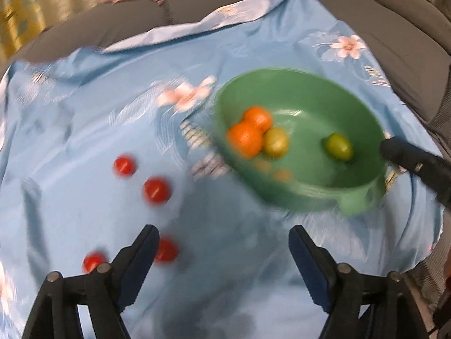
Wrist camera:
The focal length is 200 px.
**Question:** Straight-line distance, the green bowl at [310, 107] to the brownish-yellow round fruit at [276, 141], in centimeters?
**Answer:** 11 cm

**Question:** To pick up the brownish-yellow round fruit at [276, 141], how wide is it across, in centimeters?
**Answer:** 3 cm

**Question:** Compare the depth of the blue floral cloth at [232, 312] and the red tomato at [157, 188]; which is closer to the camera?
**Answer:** The blue floral cloth

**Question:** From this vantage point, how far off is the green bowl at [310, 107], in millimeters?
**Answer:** 271 mm

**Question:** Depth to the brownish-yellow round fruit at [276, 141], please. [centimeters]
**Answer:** 23 cm

